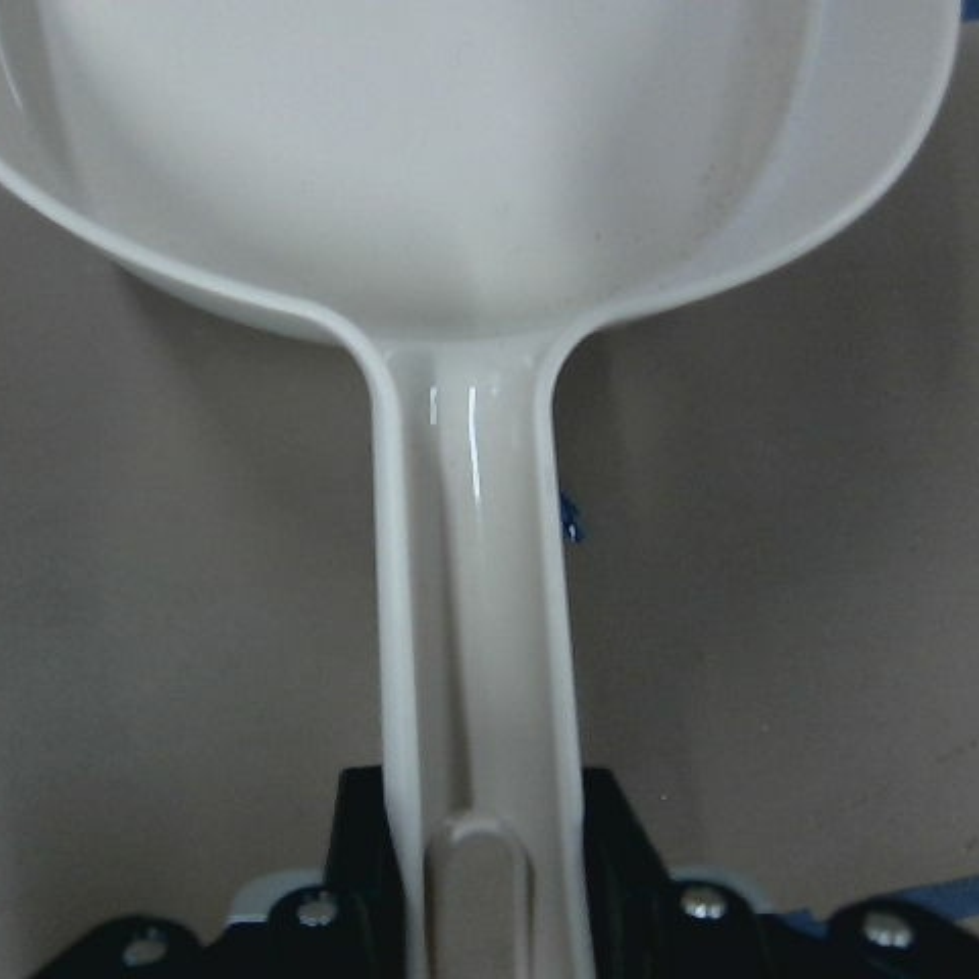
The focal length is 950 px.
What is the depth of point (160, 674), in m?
0.237
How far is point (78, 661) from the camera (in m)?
0.237
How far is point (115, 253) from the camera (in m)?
0.162
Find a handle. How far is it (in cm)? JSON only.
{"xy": [482, 733], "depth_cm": 15.1}
